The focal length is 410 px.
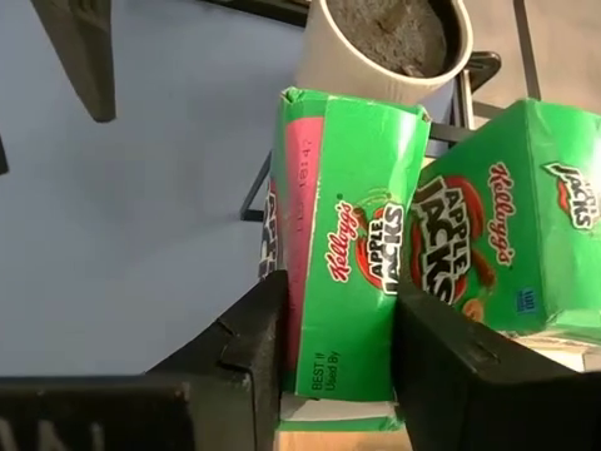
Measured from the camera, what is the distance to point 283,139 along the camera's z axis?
0.323ft

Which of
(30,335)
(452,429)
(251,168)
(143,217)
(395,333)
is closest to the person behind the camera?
(452,429)

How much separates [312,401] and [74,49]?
138 millimetres

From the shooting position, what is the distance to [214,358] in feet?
0.206

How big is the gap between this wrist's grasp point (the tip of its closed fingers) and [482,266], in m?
0.055

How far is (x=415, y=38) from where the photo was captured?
329 mm

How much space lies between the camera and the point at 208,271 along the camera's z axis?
345 mm

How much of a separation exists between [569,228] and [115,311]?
0.304 m

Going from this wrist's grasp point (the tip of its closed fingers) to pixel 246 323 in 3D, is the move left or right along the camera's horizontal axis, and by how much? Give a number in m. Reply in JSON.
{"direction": "left", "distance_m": 0.021}

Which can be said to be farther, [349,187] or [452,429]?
[349,187]

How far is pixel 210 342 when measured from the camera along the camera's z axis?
0.223ft

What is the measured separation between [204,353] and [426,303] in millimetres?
45

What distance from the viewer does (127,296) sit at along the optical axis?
32.1 cm

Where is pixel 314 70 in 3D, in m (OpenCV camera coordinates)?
(0.012, -0.124, 0.328)

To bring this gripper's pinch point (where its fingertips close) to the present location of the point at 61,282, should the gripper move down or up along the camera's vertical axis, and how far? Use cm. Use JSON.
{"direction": "down", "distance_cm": 2.5}

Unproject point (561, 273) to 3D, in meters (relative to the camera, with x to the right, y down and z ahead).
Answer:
(0.071, 0.013, 0.109)

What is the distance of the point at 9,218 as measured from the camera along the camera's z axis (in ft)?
1.022

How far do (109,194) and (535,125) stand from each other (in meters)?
0.315

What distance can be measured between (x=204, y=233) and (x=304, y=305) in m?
0.281

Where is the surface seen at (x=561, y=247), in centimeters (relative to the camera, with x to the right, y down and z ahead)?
(7.2, 0.6, 11.1)

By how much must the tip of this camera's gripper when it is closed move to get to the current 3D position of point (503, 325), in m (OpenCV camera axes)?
(0.049, 0.011, 0.011)

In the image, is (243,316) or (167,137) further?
(167,137)

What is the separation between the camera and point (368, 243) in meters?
0.089

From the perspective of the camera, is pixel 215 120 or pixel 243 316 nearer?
pixel 243 316

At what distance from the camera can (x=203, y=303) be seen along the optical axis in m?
0.337

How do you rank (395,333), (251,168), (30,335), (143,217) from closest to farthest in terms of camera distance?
(395,333), (30,335), (143,217), (251,168)

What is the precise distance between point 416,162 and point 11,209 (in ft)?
1.087
